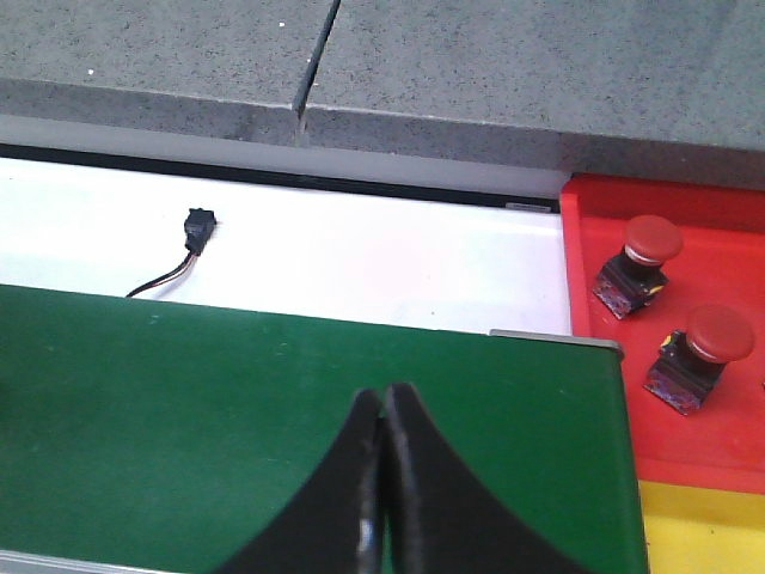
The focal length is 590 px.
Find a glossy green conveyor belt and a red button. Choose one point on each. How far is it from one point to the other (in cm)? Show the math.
Glossy green conveyor belt: pixel (163, 425), depth ≈ 31.7 cm
Red button: pixel (721, 335), depth ≈ 34.6 cm
Gap in the image plane ≈ 31.8 cm
Depth gap = 34.6 - 31.7 = 2.9 cm
Straight-line distance = √(gap in the image plane² + depth gap²) = √(31.8² + 2.9²) = 31.9 cm
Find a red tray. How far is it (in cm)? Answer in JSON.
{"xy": [713, 447], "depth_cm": 38.3}
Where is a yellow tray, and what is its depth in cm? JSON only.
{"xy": [702, 531], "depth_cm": 35.2}
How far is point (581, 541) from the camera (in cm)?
28.6
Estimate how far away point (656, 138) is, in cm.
42.7
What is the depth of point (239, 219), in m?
0.501
